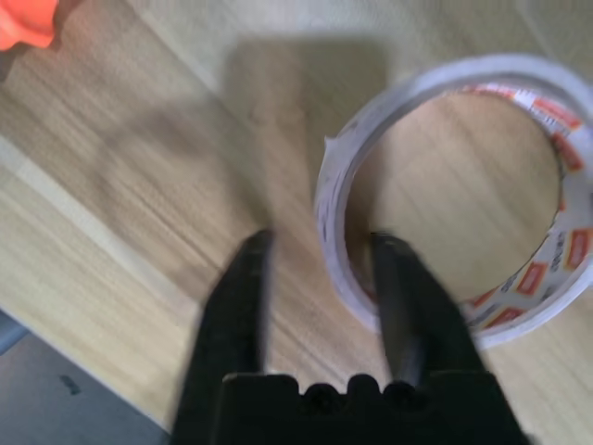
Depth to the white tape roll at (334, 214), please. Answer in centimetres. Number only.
10.2

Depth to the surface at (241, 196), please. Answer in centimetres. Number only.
11.3

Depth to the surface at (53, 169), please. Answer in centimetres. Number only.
11.2

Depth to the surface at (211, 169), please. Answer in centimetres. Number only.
11.1

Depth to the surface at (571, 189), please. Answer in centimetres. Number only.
10.9

